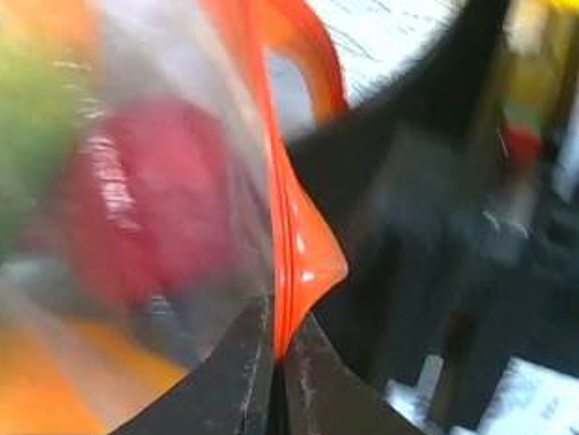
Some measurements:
the depth at point (439,301), in centimeters? Round it. Digits only. 13
Could you estimate how far point (127,111) is from the camera, in centimeters? Round it. Digits only. 23
What's the camera depth reading for point (172,392), in centimeters? Round it. Digits only. 9
Is point (522,187) more remote from the camera than point (344,370)? (Y/N) Y
